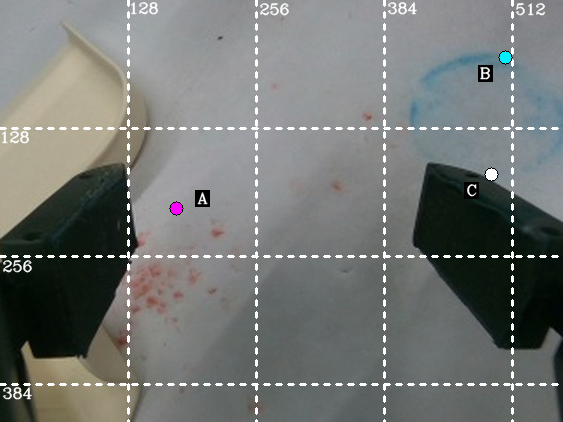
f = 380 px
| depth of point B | 0.136m |
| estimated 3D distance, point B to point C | 0.046m |
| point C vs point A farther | Point A |
